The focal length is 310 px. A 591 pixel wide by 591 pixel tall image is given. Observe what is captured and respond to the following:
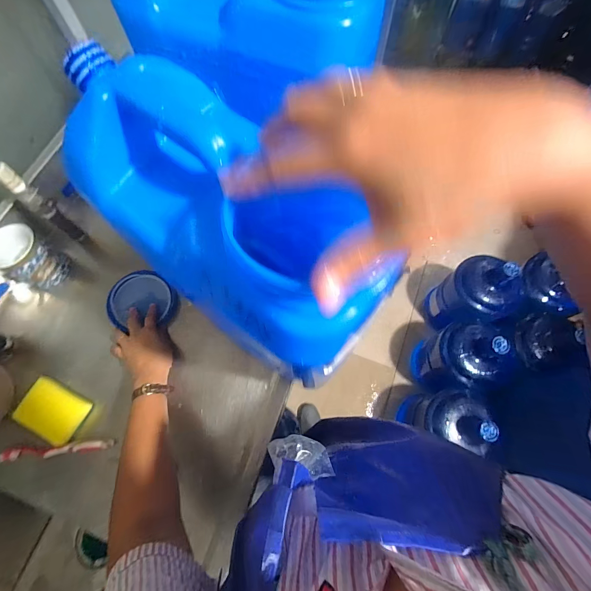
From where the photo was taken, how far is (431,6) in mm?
1740

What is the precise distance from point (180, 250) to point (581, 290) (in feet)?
1.00

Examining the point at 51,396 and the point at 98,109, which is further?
the point at 51,396

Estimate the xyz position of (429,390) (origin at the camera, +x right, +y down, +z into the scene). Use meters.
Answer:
(0.560, 0.398, 1.301)

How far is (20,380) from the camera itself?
57.8cm

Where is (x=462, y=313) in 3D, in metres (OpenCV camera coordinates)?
(0.642, 0.070, 1.198)

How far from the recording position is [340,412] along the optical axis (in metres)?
1.29

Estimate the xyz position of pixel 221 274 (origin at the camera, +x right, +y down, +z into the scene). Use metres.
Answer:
(-0.054, -0.015, 0.225)

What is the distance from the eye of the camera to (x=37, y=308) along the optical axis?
2.056ft

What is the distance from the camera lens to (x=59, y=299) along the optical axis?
62.7 centimetres

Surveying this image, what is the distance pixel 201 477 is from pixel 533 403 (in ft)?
3.42

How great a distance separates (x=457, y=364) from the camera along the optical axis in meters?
1.06

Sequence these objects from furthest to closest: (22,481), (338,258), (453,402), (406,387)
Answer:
1. (406,387)
2. (453,402)
3. (22,481)
4. (338,258)

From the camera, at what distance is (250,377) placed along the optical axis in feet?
1.87

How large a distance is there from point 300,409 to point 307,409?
3.4cm

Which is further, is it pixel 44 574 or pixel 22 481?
pixel 44 574

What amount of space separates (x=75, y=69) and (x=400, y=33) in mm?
2334

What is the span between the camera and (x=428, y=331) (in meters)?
1.41

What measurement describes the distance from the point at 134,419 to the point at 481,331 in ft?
3.61

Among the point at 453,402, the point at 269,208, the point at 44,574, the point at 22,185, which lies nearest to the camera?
the point at 269,208

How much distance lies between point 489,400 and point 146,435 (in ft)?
3.35

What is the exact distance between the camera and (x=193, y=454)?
1.747 feet

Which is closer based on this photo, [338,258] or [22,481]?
[338,258]
